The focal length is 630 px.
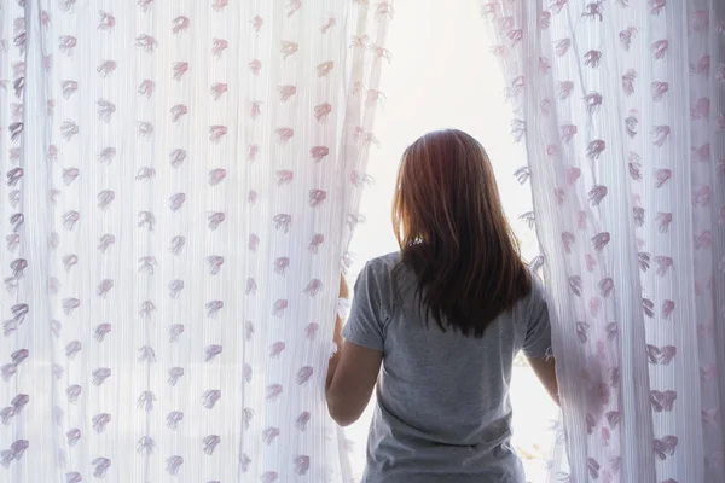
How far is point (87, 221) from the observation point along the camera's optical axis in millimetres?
1320

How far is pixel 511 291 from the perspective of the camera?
113 centimetres

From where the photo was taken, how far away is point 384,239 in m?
1.56

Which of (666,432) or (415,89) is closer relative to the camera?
(666,432)

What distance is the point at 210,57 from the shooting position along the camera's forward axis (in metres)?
1.30

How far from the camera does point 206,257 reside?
130 cm

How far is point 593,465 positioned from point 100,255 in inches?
43.1

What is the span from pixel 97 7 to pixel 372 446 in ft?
3.49

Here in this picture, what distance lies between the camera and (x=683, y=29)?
1296 millimetres

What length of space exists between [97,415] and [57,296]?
0.27 m

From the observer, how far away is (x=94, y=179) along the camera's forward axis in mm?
1319

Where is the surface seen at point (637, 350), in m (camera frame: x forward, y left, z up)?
(1.24, -0.54, -0.22)

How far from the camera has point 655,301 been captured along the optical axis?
1282mm

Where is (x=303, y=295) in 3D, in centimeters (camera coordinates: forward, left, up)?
(128, 12, -11)

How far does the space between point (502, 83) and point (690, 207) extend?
0.46m

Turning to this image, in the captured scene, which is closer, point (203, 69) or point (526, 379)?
point (203, 69)

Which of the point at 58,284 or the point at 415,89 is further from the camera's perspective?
the point at 415,89

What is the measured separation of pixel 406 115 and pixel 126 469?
3.36ft

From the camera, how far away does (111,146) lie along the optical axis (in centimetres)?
132

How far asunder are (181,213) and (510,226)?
0.67m

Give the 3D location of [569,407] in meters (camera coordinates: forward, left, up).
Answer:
(1.24, -0.41, -0.33)
